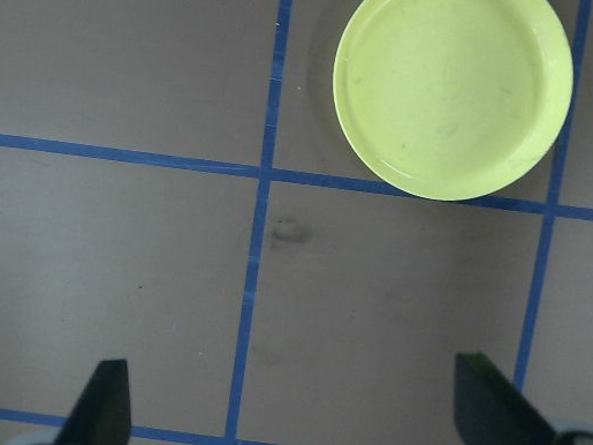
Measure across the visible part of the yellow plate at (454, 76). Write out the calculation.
Physical size ≈ 18.5 cm
Edge pixels: (334, 78), (571, 78)
Size in the image = 571 − 334 = 237 px
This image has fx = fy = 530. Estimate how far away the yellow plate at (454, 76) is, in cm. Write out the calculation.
Depth = focal length × physical size / size in the image = 530 × 18.5 / 237 = 41.4 cm
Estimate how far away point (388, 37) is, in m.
0.42
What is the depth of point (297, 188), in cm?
43.9
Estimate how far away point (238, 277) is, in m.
0.45
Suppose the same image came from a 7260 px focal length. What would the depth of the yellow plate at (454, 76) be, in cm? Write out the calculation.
Depth = focal length × physical size / size in the image = 7260 × 18.5 / 237 = 566.7 cm
